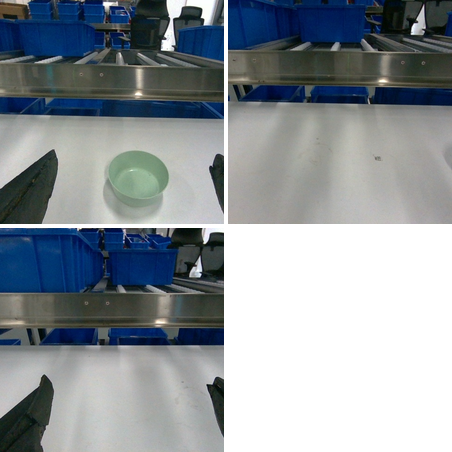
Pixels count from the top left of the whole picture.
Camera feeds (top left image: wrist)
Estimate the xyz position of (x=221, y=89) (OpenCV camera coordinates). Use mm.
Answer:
(324, -66, 542)

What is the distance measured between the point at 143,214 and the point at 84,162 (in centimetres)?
18.0

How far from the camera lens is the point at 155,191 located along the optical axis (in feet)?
1.220

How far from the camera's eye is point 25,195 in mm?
70

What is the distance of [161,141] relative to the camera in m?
0.515

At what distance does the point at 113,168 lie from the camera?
388mm

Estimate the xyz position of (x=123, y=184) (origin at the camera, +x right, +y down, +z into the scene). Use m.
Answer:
(0.025, 0.152, 0.388)

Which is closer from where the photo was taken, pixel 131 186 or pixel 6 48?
pixel 131 186

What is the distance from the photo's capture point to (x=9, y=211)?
0.205 ft

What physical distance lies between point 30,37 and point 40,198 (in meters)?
1.059

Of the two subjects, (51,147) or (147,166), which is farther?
(51,147)

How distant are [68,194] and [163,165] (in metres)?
0.201

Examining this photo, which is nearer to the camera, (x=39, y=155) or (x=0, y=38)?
(x=39, y=155)

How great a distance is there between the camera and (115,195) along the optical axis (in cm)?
36.7

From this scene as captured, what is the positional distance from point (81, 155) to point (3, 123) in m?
0.298

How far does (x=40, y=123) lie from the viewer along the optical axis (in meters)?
0.592

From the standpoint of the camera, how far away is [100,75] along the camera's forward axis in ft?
1.735

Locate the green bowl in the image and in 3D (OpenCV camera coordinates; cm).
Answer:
(137, 178), at (5.7, 14.5, 40.3)
